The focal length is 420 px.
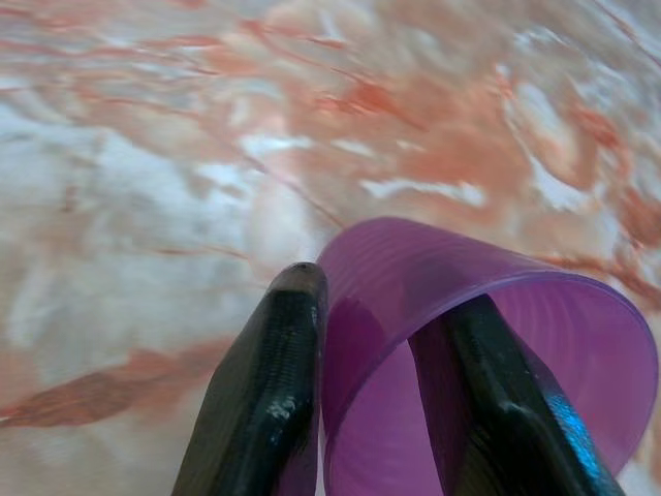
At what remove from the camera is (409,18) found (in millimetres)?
317

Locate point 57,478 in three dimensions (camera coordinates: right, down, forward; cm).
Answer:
(-8.5, 7.0, 12.8)

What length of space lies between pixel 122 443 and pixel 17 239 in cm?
8.8

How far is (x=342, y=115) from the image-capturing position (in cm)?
24.3

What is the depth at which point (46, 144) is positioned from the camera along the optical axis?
182 millimetres

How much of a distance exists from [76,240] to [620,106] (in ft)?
1.307

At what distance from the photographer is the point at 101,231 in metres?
0.170

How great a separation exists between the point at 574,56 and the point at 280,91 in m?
0.285

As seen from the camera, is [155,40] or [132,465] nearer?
[132,465]

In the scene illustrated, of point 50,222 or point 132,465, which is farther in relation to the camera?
point 50,222

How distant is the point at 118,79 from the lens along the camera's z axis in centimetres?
21.0

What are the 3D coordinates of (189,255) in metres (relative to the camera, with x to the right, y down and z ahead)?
(-0.061, 0.003, 0.175)

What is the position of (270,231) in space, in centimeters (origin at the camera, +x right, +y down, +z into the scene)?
(-3.0, -0.7, 19.2)

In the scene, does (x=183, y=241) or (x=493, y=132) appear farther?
(x=493, y=132)

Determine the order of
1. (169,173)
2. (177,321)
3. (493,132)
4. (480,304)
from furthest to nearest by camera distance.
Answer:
(493,132), (169,173), (177,321), (480,304)

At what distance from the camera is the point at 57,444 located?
13.2 cm

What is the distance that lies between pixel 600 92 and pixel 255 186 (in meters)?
0.313

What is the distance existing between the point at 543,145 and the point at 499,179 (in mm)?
60

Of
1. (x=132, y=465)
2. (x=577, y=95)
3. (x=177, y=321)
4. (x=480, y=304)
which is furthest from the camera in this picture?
(x=577, y=95)

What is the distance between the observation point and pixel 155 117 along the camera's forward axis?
0.205 meters

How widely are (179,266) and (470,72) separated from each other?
24.8 cm

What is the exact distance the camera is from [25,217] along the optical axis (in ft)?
0.537

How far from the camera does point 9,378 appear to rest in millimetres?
137
